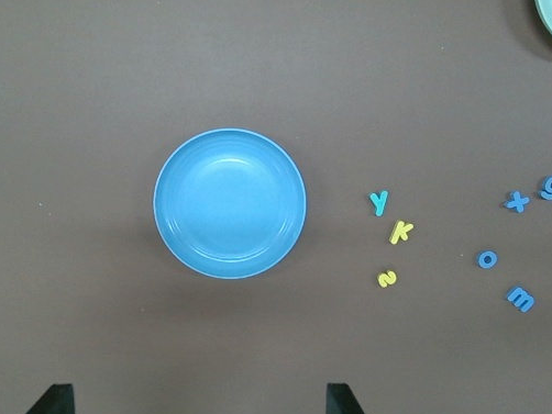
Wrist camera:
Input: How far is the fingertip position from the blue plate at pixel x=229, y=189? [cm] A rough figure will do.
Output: about 42 cm
